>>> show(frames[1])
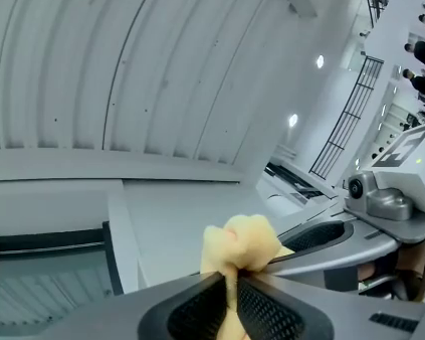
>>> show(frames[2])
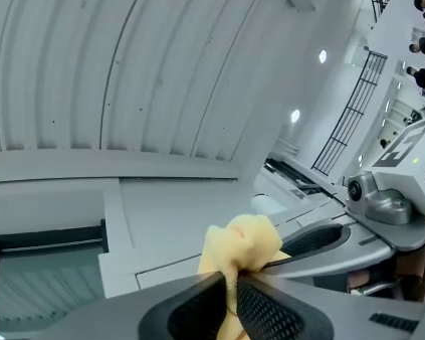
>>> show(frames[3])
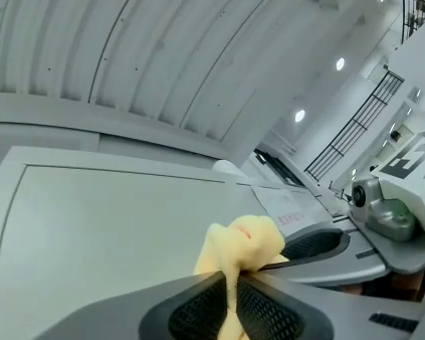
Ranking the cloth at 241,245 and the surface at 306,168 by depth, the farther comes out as the surface at 306,168.
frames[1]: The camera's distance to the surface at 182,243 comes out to 67.2 cm.
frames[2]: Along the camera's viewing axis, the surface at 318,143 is 517.4 cm out.
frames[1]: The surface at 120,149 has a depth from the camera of 101.9 cm.
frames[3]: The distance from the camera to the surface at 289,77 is 115.0 cm.
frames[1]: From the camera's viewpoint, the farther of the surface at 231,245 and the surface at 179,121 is the surface at 179,121.
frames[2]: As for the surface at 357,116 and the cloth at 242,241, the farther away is the surface at 357,116.
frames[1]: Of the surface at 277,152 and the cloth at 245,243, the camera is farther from the surface at 277,152.
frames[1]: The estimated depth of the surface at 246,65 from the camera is 118.6 cm.
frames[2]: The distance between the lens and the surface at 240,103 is 136.2 cm.
